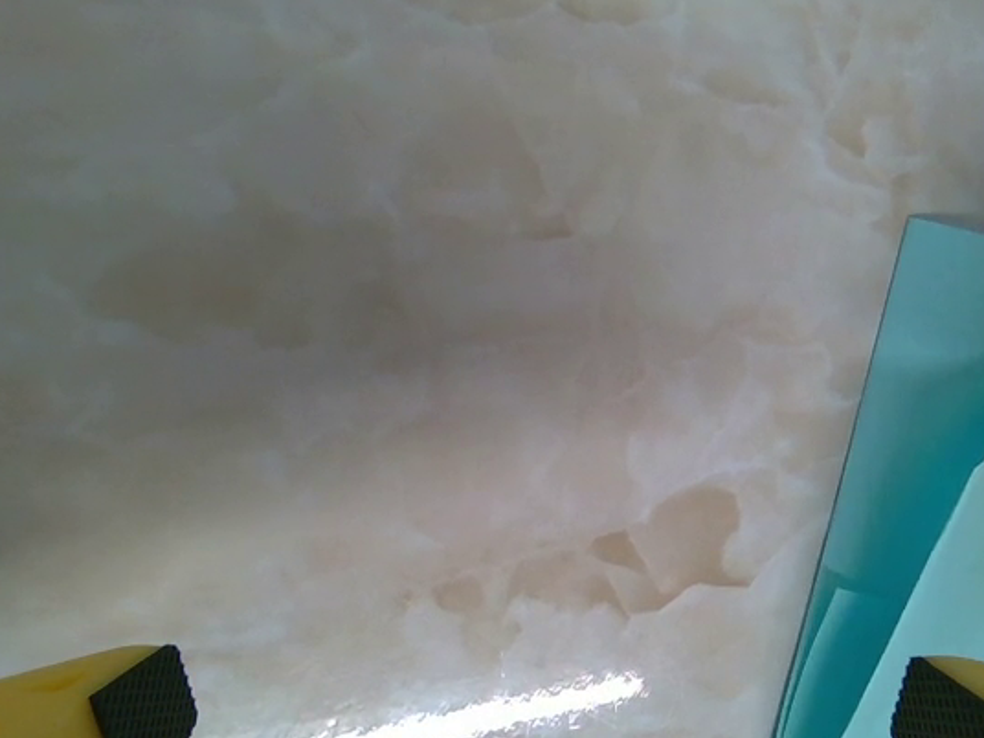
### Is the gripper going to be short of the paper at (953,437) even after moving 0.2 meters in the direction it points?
Nope

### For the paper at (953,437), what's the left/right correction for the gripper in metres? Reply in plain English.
The lateral move that lines the hand up with the paper at (953,437) is 0.115 meters to the right.

